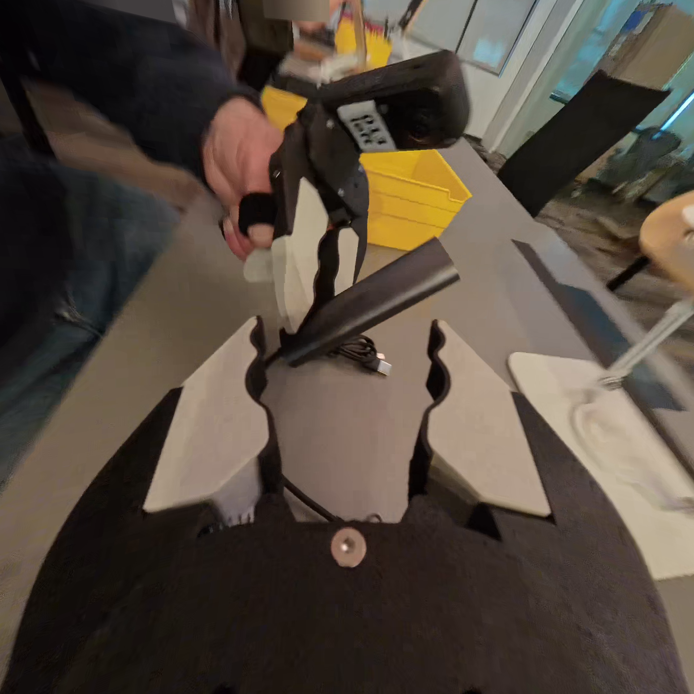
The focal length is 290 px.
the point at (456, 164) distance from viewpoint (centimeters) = 88.0
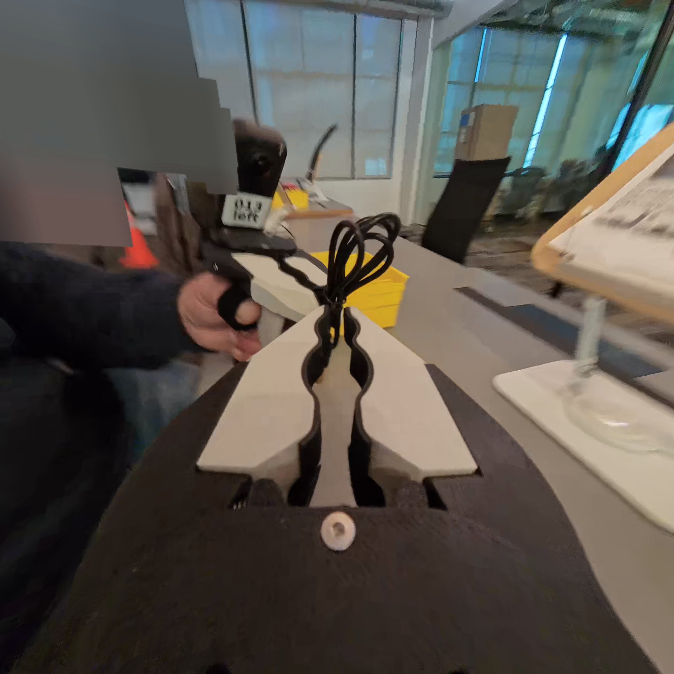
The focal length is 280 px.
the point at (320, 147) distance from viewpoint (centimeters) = 215.5
